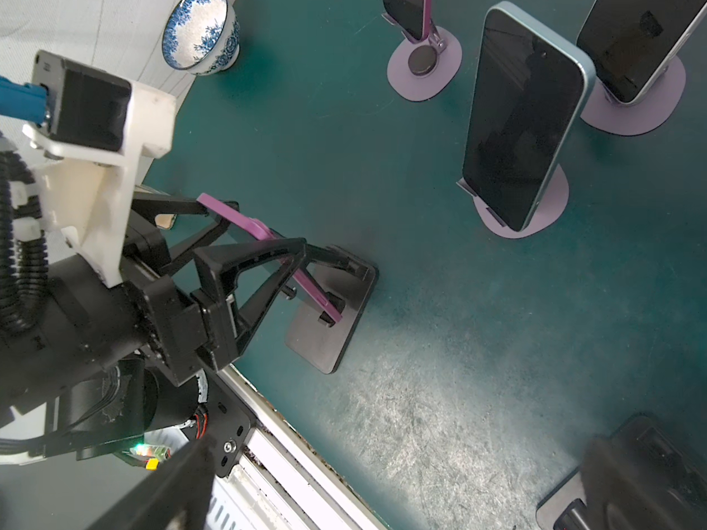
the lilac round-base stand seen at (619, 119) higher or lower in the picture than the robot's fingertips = higher
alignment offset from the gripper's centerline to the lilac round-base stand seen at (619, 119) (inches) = right 7.8 / up 1.3
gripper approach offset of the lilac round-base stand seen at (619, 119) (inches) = 11.3
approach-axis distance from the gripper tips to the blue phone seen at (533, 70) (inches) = 6.3
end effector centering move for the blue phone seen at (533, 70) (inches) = right 2.9 / up 3.0
